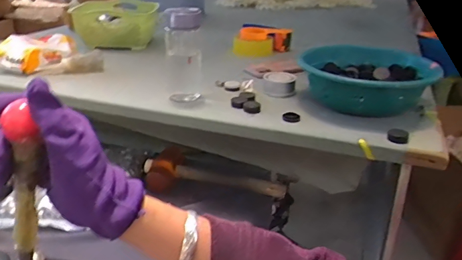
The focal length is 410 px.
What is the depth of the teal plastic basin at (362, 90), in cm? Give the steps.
Edges: (297, 61), (443, 76)
Actual size ≈ 28.3 cm
Size in the image = √((443 − 297)² + (76 − 61)²) = 147 px
Depth = focal length × actual size / size in the image = 410 × 28.3 / 147 = 78.9 cm
